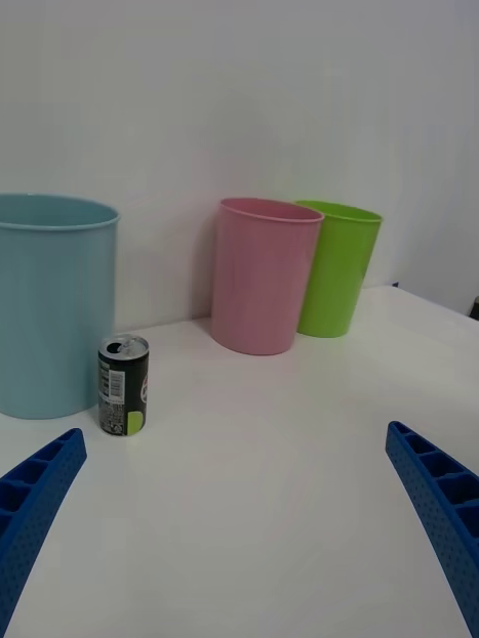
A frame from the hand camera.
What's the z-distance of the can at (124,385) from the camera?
41 cm
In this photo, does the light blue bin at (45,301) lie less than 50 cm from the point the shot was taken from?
yes
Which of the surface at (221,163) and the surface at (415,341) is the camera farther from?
the surface at (415,341)
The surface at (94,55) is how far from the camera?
49 cm
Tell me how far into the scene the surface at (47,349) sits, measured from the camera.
42 cm
